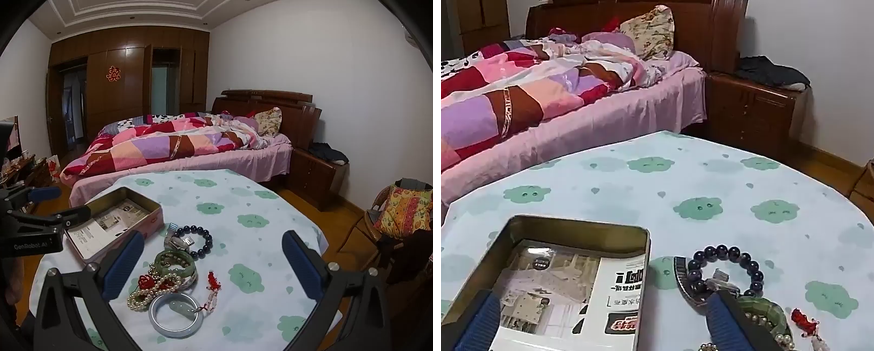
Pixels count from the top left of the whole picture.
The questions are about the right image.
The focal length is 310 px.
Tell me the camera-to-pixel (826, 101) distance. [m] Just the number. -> 1.67
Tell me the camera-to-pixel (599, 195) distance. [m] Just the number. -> 0.41
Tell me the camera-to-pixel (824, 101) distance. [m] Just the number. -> 1.68
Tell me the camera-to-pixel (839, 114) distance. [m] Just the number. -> 1.65
